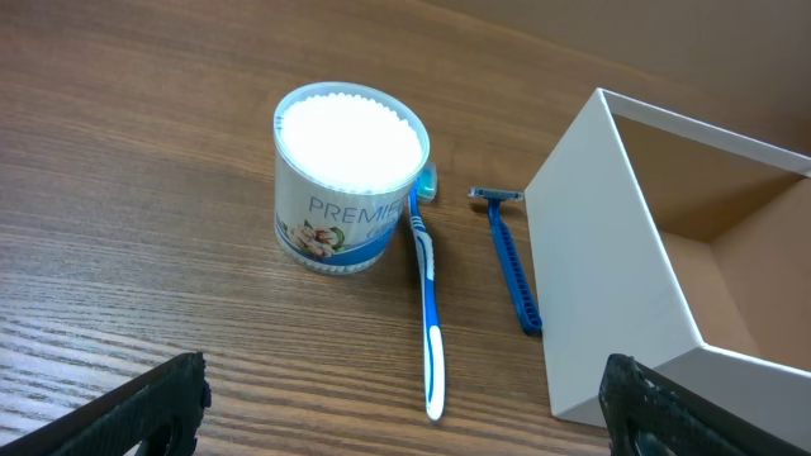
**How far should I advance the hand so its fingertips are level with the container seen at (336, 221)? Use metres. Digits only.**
0.118

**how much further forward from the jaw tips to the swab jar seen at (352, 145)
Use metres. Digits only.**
0.134

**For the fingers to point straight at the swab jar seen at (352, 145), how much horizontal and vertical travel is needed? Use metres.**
left: 0.027, up: 0.019

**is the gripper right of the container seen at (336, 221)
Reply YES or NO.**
YES.

